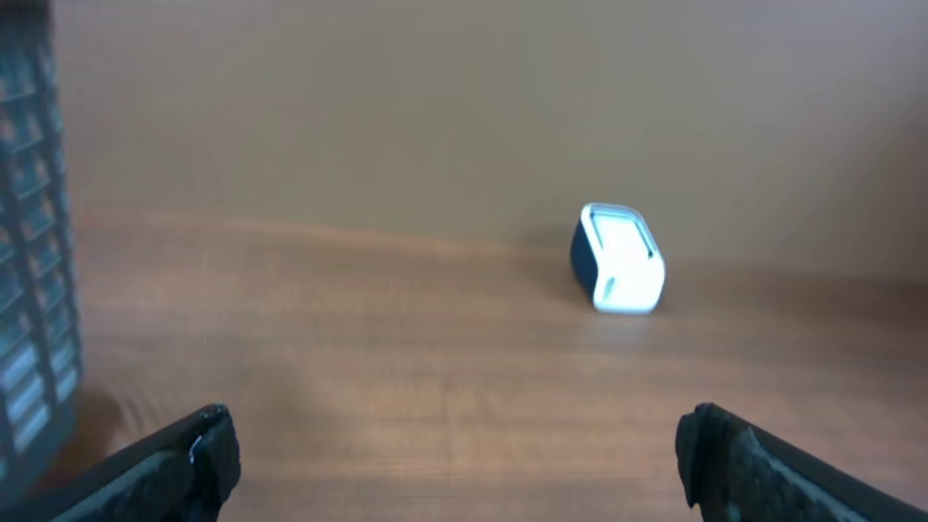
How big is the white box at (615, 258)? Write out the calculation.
True size ≈ 11.0 cm
Edges: (572, 258), (663, 258)
Size in the image = 663 − 572 = 91 px
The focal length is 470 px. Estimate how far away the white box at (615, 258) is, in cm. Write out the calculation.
Distance from the camera = focal length × true size ÷ size in the image = 470 × 11.0 ÷ 91 = 56.8 cm
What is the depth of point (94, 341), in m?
0.39
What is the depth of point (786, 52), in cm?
59.0
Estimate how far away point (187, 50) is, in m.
0.51
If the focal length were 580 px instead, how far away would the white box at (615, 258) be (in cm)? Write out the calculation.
Distance from the camera = focal length × true size ÷ size in the image = 580 × 11.0 ÷ 91 = 70.1 cm
